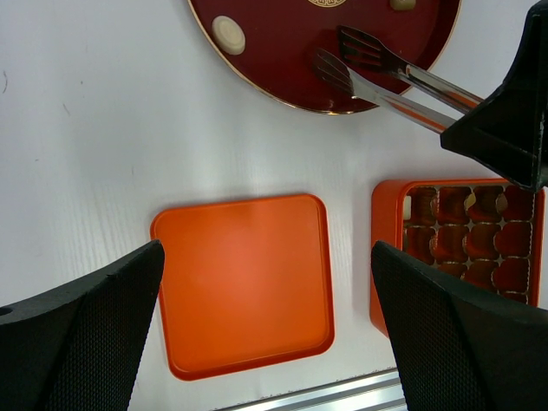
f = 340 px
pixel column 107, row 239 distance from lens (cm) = 33.5
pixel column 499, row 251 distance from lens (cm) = 38.6
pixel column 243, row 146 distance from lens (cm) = 35.6
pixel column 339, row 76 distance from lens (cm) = 33.9
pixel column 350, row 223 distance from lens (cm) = 39.1
